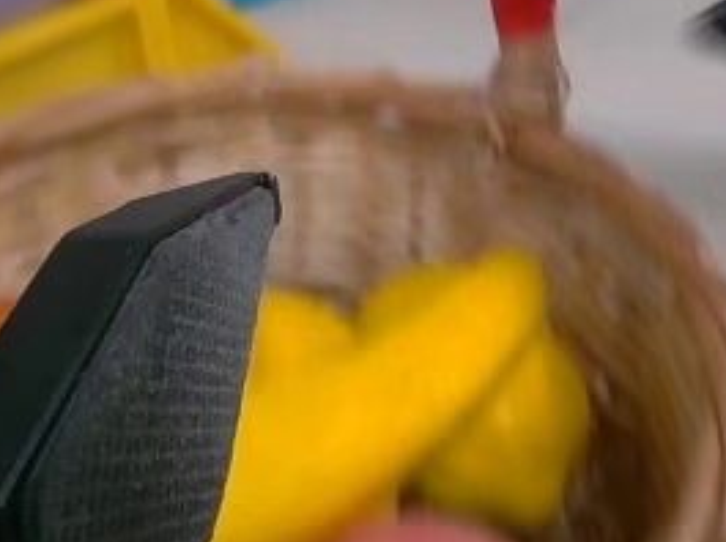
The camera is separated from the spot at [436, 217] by 27.4 cm.
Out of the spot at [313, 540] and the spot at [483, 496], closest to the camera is the spot at [313, 540].
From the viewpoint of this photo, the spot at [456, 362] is 23.7 cm away.
